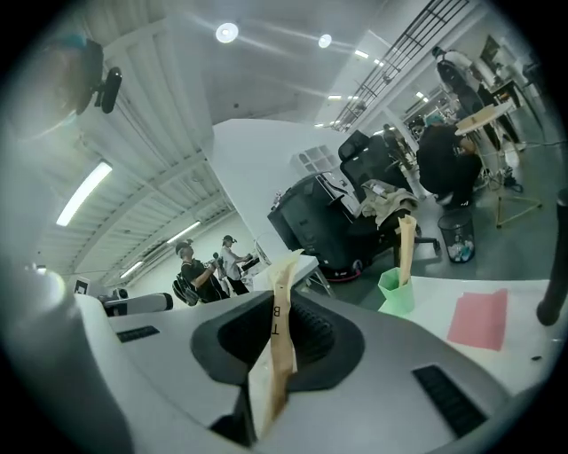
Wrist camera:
How much more distant than the surface at (385,293) is the surface at (231,115)? No need to be exact.
Answer:
~4.1m
What depth does the camera see the surface at (245,156) at? No need to be exact.
Answer:
~2.5m
Is the surface at (276,205) more than 0.74m from where the picture was taken? Answer yes or no.
Answer:
yes
Which object has the greater depth, the surface at (307,246) or the surface at (258,144)?
Answer:
the surface at (258,144)
Checking: how far is the surface at (245,156) from the surface at (276,205)? No need to be exact.
Answer:
~1.8m
Compute the depth of the surface at (234,167) in camera coordinates. No need to be exact.
Answer:
~1.7m
